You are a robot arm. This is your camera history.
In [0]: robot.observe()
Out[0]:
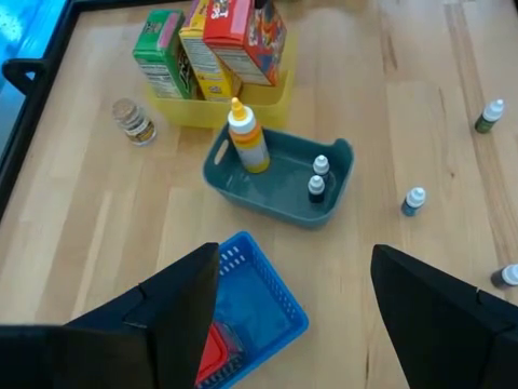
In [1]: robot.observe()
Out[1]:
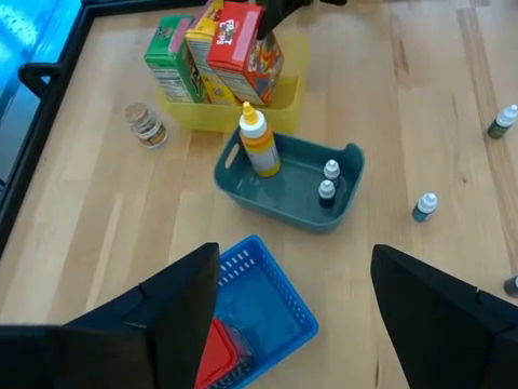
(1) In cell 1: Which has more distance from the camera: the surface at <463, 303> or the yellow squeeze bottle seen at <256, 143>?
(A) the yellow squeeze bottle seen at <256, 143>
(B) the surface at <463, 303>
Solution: A
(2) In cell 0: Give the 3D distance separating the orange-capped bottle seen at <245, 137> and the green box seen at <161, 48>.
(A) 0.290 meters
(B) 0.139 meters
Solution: B
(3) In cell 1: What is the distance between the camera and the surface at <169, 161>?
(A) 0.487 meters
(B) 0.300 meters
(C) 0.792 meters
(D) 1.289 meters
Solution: A
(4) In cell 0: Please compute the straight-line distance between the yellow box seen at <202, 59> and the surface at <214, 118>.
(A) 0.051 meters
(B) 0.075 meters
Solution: B
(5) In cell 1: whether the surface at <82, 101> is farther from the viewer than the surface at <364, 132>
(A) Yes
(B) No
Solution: A
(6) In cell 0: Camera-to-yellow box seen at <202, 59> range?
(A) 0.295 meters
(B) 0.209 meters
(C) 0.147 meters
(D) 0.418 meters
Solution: D
